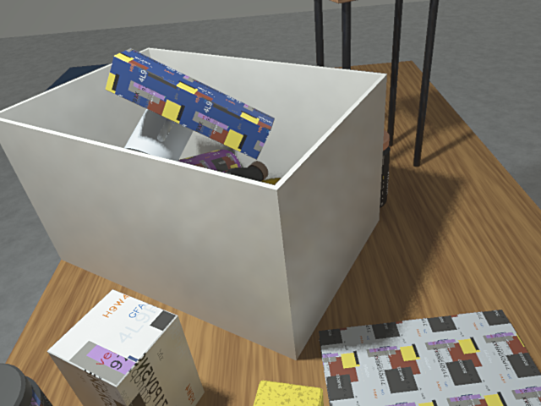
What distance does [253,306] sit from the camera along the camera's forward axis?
0.448m

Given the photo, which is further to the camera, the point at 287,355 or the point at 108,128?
the point at 108,128

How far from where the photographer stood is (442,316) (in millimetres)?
470

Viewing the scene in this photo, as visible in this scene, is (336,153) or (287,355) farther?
(287,355)

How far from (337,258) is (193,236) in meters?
0.174

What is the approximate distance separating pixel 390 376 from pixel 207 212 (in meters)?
0.237

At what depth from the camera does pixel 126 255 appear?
52.9 centimetres

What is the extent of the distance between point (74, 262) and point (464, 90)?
8.418 feet

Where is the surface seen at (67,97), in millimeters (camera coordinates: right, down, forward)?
(-264, -137, 586)

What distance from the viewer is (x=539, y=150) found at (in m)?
1.982

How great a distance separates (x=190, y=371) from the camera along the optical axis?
414 millimetres

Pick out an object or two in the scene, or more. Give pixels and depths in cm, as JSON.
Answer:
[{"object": "box", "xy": [128, 356], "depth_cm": 34.8}]

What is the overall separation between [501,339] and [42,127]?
58.9 cm

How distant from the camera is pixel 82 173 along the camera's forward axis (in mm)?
474

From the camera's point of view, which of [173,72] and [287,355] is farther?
[173,72]

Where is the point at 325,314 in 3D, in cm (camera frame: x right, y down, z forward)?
(6.4, 13.0, 50.9)

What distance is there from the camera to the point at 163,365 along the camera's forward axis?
0.375 metres

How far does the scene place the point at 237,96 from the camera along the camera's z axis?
64.2 cm
